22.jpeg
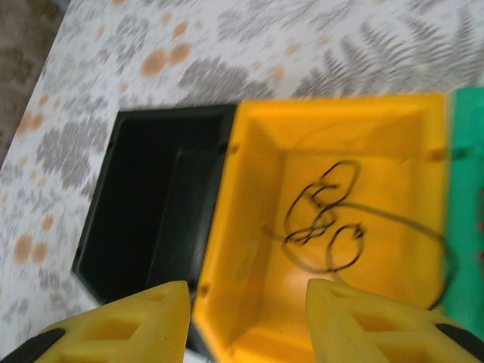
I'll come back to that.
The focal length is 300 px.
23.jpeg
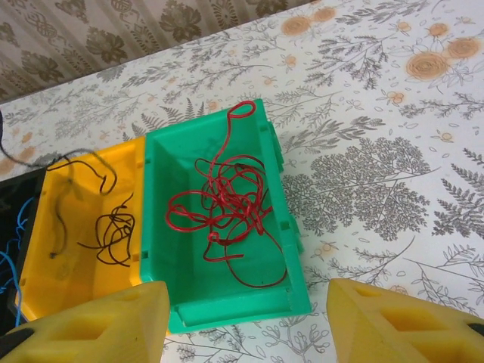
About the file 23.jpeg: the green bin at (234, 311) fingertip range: 6.2 inches
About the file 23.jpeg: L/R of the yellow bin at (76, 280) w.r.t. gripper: Left
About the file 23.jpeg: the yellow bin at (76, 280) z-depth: 11.8 inches
